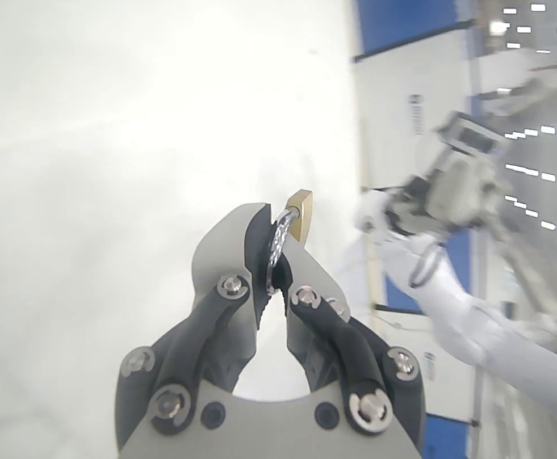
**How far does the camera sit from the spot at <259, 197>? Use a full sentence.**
The spot at <259, 197> is at a depth of 0.32 metres.

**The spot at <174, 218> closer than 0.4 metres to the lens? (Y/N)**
Y

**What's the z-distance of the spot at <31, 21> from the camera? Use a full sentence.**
From the viewpoint of this photo, the spot at <31, 21> is 0.13 metres away.

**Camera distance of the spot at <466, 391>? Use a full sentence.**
The depth of the spot at <466, 391> is 3.36 metres.

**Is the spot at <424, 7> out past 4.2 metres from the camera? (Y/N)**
N

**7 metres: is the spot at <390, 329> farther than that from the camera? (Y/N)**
N

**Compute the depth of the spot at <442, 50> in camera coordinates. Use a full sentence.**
From the look of it, the spot at <442, 50> is 2.41 metres from the camera.

